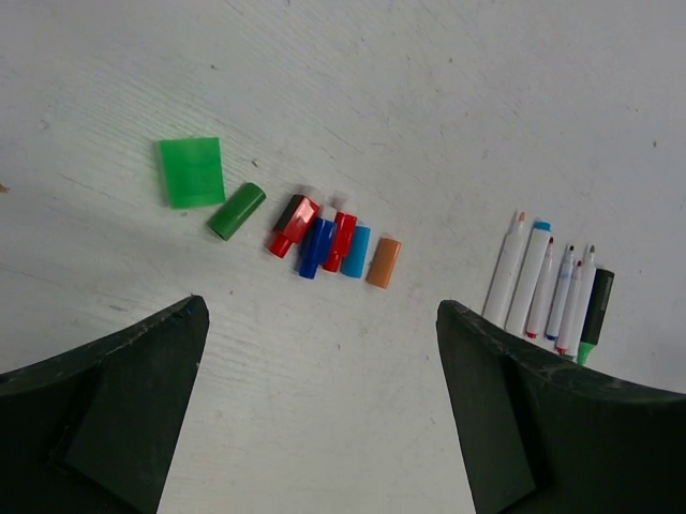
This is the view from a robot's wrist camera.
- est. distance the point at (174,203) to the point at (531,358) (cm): 16
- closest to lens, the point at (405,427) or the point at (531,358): point at (531,358)
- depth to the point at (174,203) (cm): 19
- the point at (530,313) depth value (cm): 37
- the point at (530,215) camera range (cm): 34
